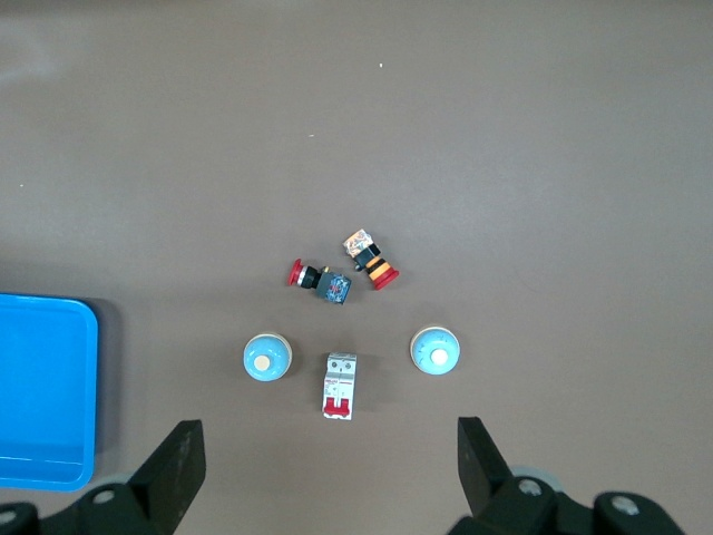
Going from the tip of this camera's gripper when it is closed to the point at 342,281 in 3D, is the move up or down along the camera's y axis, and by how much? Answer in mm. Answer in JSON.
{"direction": "up", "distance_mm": 44}

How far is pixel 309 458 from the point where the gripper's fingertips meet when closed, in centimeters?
47.9

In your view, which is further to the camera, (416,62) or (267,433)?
(267,433)

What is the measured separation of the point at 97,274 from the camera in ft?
1.93

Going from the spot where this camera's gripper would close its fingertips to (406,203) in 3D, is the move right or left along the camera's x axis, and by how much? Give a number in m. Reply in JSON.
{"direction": "right", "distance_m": 0.073}

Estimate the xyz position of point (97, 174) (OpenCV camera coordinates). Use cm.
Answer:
(-35.6, -12.9, 58.2)

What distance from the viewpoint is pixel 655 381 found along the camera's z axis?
1.867ft

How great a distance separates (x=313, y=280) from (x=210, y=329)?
165 mm

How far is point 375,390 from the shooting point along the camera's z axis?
1.920 feet

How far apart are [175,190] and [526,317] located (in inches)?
19.68

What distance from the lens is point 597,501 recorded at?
98 mm

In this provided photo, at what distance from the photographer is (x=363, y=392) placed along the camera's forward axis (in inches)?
23.07

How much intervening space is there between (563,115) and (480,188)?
0.14 m

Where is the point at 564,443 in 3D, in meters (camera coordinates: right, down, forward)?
(0.278, 0.235, 0.579)

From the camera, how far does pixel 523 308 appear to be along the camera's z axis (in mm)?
571

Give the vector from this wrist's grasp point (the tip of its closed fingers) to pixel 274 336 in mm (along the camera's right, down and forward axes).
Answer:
(-101, 29, 408)

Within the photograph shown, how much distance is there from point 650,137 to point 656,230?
0.393 feet

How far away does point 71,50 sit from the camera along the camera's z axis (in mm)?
574

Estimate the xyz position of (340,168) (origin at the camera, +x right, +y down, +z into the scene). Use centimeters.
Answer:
(-2.5, -13.2, 56.9)

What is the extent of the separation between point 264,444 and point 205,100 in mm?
473

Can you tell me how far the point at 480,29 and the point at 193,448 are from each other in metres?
0.59

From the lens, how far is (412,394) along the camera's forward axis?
583 millimetres

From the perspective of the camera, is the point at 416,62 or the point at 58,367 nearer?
the point at 416,62

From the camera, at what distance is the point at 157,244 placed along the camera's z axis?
0.58 meters
